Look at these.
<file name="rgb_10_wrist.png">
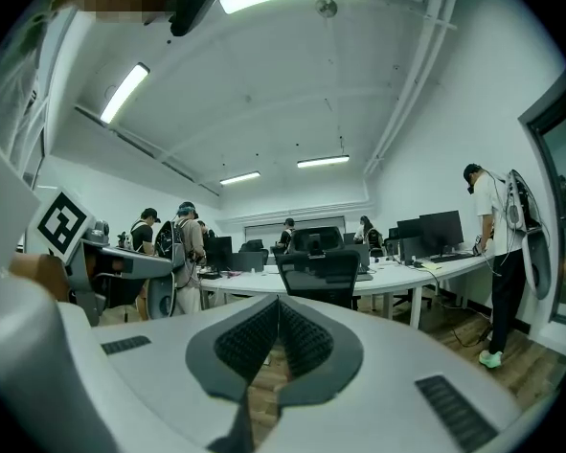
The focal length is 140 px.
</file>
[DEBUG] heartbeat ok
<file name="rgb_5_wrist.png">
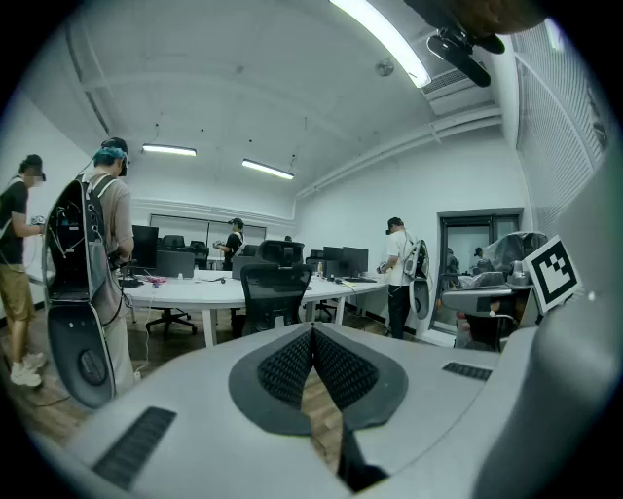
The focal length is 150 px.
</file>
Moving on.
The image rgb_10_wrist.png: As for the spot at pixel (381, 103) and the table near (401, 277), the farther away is the spot at pixel (381, 103).
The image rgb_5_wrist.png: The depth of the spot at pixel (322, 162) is 3.54 m.
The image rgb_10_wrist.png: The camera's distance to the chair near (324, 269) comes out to 0.86 m.
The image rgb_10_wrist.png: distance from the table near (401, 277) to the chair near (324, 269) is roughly 0.63 m
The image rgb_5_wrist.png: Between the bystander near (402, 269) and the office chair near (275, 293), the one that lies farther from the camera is the bystander.
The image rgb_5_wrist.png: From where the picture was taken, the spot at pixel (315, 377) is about 1.09 m away.
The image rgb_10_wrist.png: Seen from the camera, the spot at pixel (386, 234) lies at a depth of 3.35 m.
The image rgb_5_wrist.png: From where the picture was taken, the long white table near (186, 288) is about 0.91 m away.
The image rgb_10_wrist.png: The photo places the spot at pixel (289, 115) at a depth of 2.45 m.
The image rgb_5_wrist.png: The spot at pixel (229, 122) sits 2.15 m from the camera.
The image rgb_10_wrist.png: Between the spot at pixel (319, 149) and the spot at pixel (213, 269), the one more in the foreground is the spot at pixel (213, 269).
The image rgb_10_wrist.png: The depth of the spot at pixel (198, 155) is 3.34 m.
